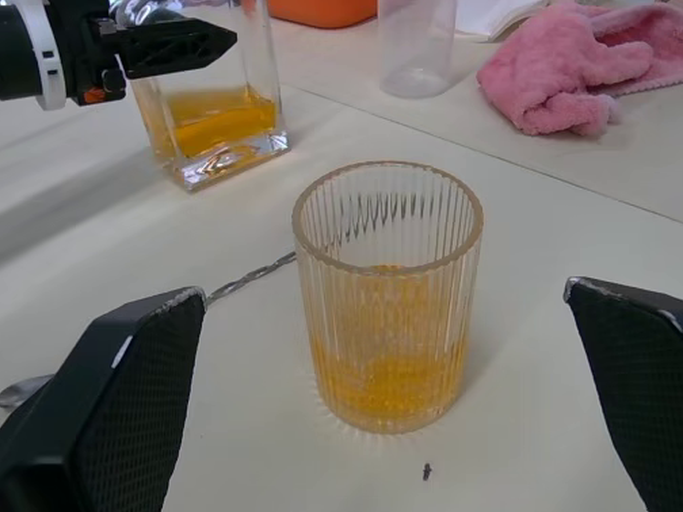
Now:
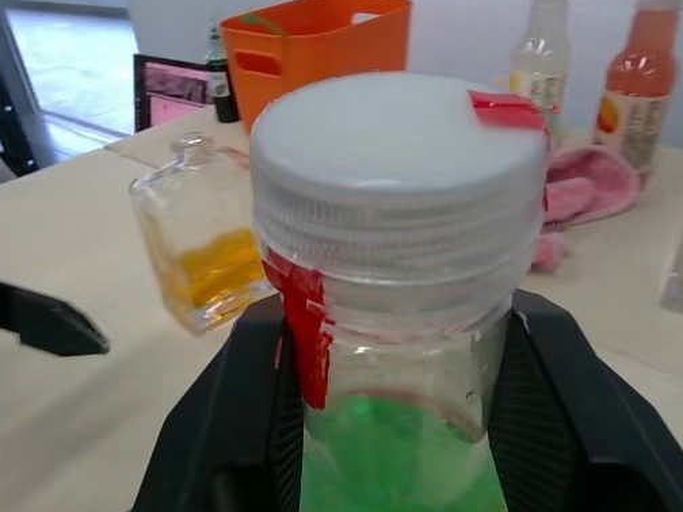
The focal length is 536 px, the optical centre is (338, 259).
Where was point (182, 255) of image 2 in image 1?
[169, 93]
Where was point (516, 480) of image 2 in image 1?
on the gripper
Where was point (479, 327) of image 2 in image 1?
moved
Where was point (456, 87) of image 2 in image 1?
moved
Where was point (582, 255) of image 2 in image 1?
[632, 122]
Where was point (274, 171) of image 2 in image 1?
moved
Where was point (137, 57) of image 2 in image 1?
out of view
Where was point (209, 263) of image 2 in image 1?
[201, 107]
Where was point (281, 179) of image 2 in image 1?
moved
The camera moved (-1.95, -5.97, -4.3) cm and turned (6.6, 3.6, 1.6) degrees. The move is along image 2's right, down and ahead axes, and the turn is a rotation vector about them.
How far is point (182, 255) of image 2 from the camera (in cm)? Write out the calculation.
Same point in image 1: (169, 93)
Lens distortion: small
Corrected for the turn = (169, 93) rotated by (-6.6, -3.6, -1.6) degrees = (133, 161)
Parallax in y = 161 - 255 = -94 px
Pixels from centre = 161 - 259 = -98 px
Depth = (focal length × move down - pixels from centre × move ahead) / parallax = (536 × (-5.97) - (-98) × (-4.3)) / (-94) = (-3199.92 - 421.4) / (-94) = -3621.32 / (-94) = 38.5 cm
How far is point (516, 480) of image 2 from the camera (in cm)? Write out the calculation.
Same point in image 1: it moves with the camera, so can't triangulate
Depth ≈ 7.4 cm
